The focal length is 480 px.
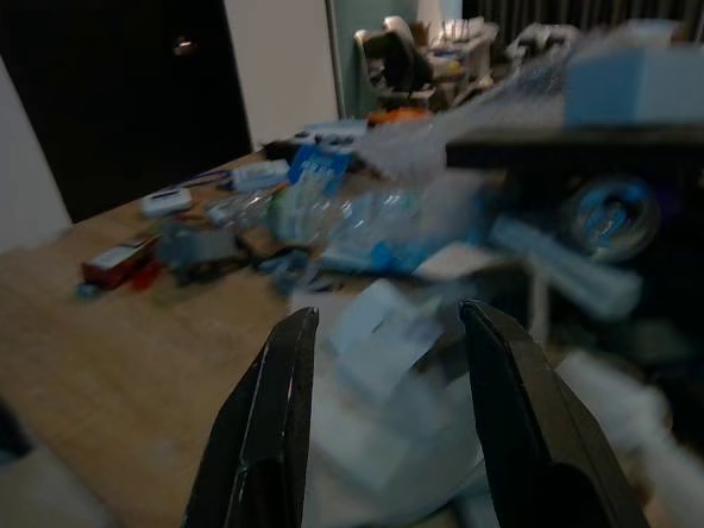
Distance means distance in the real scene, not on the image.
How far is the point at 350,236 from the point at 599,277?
21.9cm

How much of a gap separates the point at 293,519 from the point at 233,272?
409 mm

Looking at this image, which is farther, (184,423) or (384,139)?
(384,139)

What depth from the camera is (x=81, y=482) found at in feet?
0.86

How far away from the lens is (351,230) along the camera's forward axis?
1.462 feet

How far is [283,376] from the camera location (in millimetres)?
81

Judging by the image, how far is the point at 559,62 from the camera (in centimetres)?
39.6

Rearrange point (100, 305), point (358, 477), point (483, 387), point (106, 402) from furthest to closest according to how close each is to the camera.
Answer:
1. point (100, 305)
2. point (106, 402)
3. point (358, 477)
4. point (483, 387)

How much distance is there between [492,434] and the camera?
0.281 feet

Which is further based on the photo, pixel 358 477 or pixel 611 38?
pixel 611 38

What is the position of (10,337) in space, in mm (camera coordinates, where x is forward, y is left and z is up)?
(400, 283, -60)

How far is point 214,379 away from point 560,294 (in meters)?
0.23

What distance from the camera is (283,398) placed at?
3.01 inches

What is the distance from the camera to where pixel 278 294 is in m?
0.42

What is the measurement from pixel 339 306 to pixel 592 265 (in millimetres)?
181

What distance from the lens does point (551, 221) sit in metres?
0.32

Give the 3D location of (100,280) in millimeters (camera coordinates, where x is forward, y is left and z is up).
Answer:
(457, 239, -15)

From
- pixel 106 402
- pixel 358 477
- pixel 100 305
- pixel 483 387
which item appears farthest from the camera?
pixel 100 305

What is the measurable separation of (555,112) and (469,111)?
77 millimetres

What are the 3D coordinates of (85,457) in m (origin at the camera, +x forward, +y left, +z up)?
(0.278, 0.152, -0.110)

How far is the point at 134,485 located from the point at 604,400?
23.9 cm

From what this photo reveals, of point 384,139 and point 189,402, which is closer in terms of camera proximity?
point 189,402

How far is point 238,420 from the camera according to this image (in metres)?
0.07
